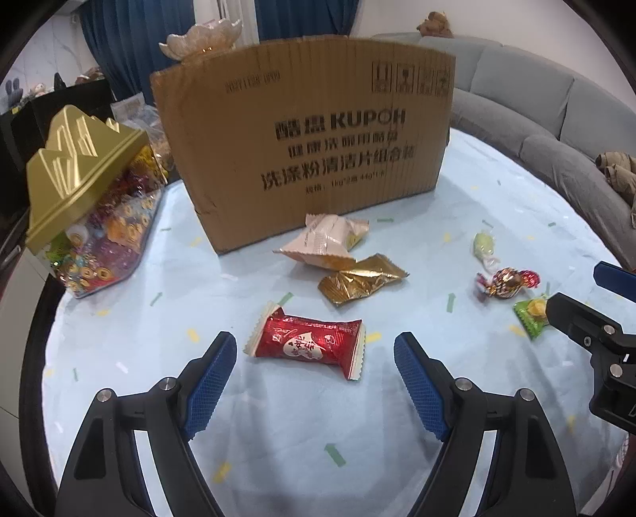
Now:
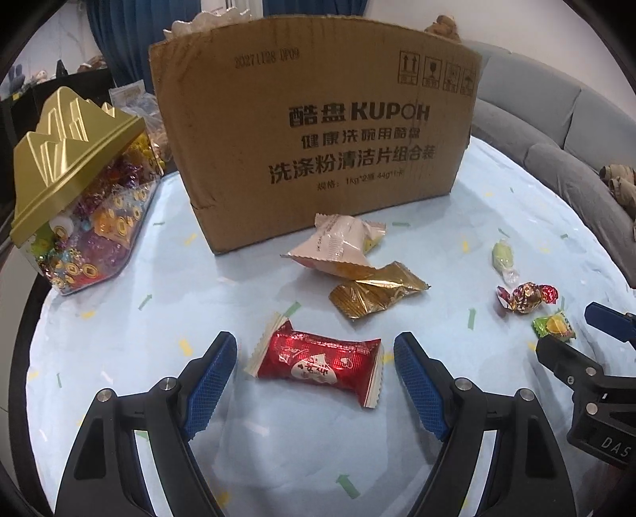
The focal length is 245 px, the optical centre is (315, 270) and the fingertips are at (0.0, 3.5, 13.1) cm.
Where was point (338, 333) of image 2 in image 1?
[324, 315]
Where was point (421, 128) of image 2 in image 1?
[398, 131]
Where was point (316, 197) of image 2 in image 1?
[305, 199]
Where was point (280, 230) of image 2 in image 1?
[275, 230]
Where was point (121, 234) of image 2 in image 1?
[132, 240]
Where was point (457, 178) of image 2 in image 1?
[441, 175]
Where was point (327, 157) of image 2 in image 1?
[312, 164]
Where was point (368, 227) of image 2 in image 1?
[351, 224]
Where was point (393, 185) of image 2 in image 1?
[376, 185]
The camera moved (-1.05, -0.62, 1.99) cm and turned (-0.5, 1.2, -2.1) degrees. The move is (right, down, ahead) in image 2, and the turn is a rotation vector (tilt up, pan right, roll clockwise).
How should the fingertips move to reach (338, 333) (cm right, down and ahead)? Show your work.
In image 1: (324, 315)
Lens distortion: small
Corrected for the turn = (324, 315) rotated by (0.5, -1.2, 2.1) degrees = (317, 313)
Disparity in x = 317 - 338 = -21 px
Pixels from centre = 317 - 315 = 2 px
Depth = (focal length * move right - pixels from centre * move ahead) / disparity = (245 * (-1.05) - 2 * 1.99) / (-21) = (-257.25 - 3.98) / (-21) = -261.23 / (-21) = 12.4 cm
Right of the camera = (x - centre x) * depth / focal length = (338 - 315) * 12.4 / 245 = 1.2 cm
Down from the camera = (y - centre y) * depth / focal length = (333 - 270) * 12.4 / 245 = 3.2 cm
Offset = (right, down, depth) - fingertips = (1.2, 3.2, 12.4) - (0.0, 3.5, 13.1) = (1.2, -0.3, -0.7) cm
Would closing now pinch that exact spot? yes
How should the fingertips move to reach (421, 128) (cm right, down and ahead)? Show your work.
In image 1: (398, 131)
Lens distortion: too large to triangulate
Depth by eye: about 14.5 cm
Right of the camera: about 7.8 cm
Down from the camera: about -10.4 cm
Offset = (right, down, depth) - fingertips = (7.8, -10.4, 14.5) - (0.0, 3.5, 13.1) = (7.8, -13.9, 1.4) cm
Would closing now pinch that exact spot? no
